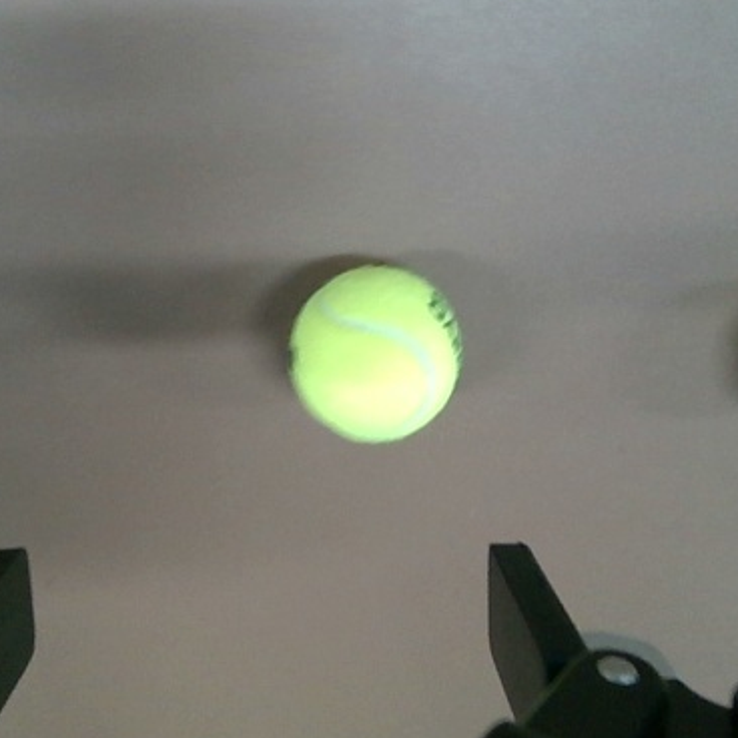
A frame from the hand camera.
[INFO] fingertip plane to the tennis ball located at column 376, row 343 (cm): 11.8
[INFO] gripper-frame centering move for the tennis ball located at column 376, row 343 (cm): 3.5 to the right; 2.3 up
